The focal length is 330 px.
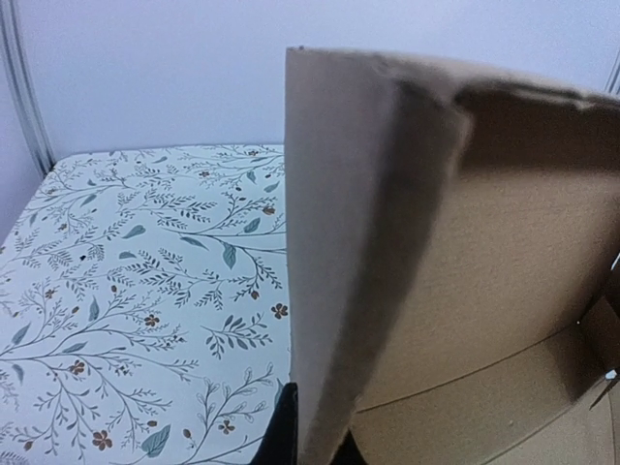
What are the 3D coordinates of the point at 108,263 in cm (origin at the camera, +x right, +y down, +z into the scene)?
(-23.0, 4.2, 33.3)

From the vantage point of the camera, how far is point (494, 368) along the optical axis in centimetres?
18.3

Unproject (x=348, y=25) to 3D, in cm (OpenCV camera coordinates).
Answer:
(6.1, -30.0, 42.7)

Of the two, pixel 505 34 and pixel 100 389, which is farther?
pixel 505 34

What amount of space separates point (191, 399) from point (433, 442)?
192mm

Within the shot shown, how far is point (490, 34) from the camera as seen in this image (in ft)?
1.442

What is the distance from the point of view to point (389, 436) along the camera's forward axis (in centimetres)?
15.5

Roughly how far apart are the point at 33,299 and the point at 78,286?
6.4cm

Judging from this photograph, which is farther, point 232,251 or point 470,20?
point 470,20

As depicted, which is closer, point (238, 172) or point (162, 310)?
point (162, 310)

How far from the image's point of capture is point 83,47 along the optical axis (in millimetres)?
381

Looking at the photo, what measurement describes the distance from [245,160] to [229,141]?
6.3cm

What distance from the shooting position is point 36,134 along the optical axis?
17.35 inches

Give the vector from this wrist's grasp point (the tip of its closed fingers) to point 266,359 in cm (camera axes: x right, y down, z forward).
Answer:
(-3.6, 6.5, 18.4)

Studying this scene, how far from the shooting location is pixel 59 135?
1.539 feet

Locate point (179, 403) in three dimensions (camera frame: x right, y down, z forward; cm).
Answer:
(-10.6, 14.7, 23.6)

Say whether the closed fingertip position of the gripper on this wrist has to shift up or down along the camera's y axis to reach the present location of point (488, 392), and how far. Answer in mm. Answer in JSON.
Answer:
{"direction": "down", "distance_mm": 54}

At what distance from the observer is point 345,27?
429 mm

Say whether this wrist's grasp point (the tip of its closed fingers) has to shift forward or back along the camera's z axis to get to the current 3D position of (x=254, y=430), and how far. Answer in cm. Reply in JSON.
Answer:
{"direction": "back", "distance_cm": 2.6}

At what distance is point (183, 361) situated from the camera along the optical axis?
10.42 inches

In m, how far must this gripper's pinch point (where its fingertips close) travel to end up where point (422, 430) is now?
0.113

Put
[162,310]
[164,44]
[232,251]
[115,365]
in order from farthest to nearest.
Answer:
[164,44]
[232,251]
[162,310]
[115,365]

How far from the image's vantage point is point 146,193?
0.430 m

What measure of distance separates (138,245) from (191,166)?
0.176 metres

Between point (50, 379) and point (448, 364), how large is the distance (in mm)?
333

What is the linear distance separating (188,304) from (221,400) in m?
0.105

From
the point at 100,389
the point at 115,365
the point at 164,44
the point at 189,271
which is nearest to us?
the point at 100,389
